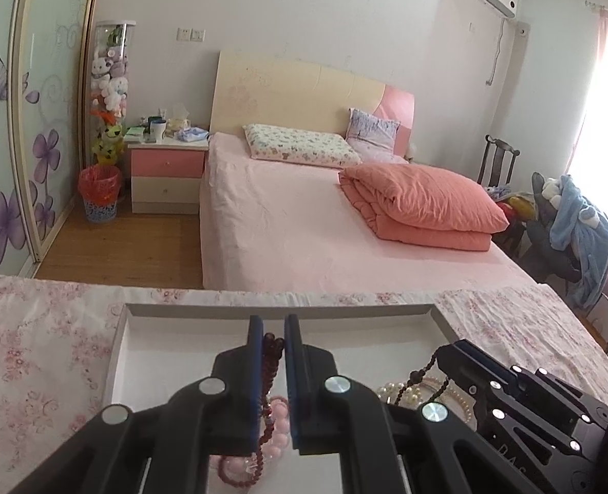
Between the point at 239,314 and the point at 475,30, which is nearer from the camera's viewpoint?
the point at 239,314

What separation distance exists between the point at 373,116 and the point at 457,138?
3.500 feet

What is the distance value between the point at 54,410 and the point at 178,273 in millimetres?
1311

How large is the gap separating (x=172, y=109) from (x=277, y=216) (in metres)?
1.225

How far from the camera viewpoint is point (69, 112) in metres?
1.338

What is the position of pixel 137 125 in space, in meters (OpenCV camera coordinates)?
(-1.049, -0.788, 1.715)

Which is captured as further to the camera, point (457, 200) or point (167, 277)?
point (167, 277)

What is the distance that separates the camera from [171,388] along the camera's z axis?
8.38 inches

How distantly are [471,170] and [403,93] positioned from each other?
1198mm

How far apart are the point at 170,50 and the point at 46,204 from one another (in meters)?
1.189

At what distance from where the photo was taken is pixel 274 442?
191 millimetres

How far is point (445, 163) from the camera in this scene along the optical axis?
2688 mm

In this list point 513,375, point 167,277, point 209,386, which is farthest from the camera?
point 167,277

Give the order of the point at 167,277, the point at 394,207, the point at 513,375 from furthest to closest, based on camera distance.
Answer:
the point at 167,277 → the point at 394,207 → the point at 513,375

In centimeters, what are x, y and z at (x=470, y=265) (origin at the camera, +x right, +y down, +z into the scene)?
(71.0, 7.8, 121.1)

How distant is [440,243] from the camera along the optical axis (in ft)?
4.087

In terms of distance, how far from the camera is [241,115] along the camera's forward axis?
6.149 ft

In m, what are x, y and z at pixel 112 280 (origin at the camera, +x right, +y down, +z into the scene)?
(-0.870, 0.153, 1.244)

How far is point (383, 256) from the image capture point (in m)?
1.114

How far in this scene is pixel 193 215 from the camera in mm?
1858

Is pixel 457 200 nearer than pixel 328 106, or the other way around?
pixel 457 200

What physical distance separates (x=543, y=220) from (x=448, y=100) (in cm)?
130.8

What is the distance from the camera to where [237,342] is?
10.71 inches
